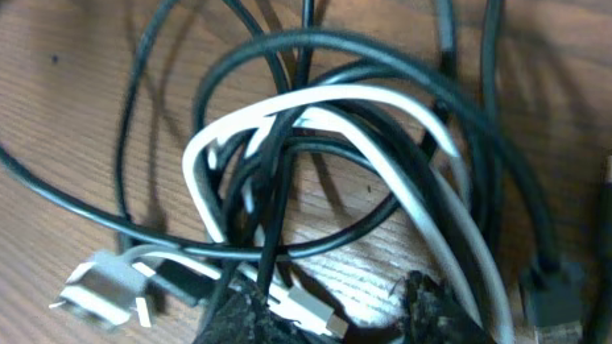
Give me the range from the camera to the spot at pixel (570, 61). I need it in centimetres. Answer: 12 centimetres.
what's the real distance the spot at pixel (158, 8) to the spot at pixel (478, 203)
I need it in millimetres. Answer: 161 millimetres.
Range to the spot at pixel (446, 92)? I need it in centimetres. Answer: 10 centimetres.
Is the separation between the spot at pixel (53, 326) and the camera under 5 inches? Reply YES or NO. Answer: NO.
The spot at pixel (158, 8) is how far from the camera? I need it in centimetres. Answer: 19 centimetres.
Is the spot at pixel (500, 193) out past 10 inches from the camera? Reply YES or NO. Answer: NO.
